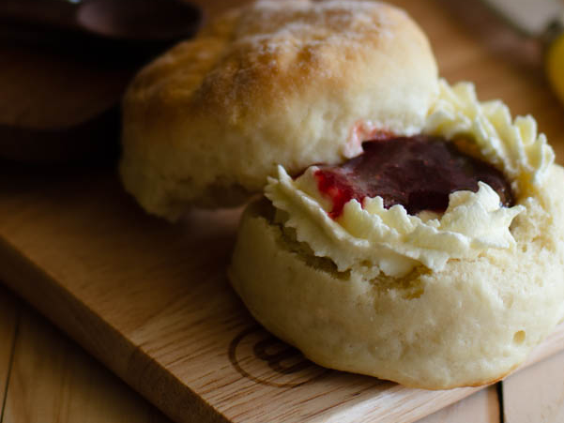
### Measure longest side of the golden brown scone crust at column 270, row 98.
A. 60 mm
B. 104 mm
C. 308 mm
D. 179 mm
A. 60 mm

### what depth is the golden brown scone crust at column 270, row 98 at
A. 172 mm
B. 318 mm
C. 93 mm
B. 318 mm

